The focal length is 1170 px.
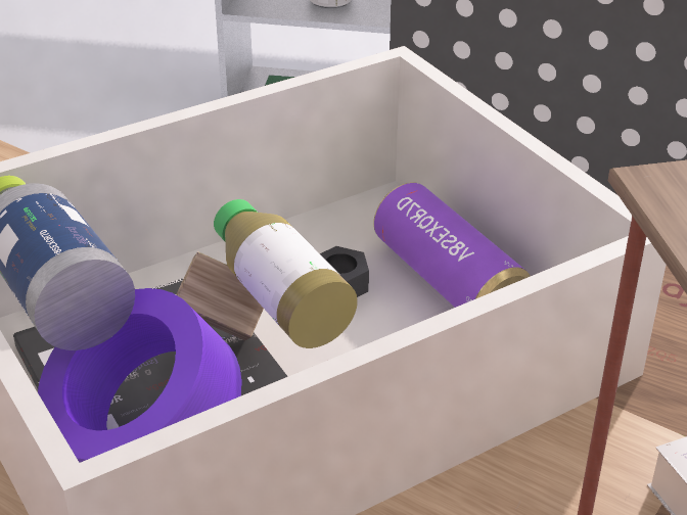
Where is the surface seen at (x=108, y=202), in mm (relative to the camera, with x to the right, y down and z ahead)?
(-169, -39, 846)

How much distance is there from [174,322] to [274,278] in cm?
7.1

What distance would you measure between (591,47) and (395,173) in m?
0.31

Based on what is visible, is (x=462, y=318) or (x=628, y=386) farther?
(x=628, y=386)

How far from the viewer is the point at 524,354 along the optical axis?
2.342 ft

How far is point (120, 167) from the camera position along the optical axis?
83.5 centimetres

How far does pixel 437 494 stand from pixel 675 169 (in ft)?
0.96

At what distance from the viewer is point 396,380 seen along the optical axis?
0.66m

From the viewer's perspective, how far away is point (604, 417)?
0.57 metres

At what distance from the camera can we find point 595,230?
2.551ft

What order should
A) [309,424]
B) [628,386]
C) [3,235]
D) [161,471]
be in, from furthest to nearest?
[628,386], [3,235], [309,424], [161,471]

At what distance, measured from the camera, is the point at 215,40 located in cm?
264.3

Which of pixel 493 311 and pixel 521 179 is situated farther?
pixel 521 179

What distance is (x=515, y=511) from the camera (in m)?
0.71

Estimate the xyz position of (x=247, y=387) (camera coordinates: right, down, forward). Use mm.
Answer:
(-63, 86, 772)

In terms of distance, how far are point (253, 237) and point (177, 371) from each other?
118 mm

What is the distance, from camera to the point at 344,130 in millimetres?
931

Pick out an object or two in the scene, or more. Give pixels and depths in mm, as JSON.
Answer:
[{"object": "block", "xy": [220, 296], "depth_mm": 781}, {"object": "bottle", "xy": [55, 264], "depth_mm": 661}, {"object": "can", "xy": [443, 245], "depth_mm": 838}]
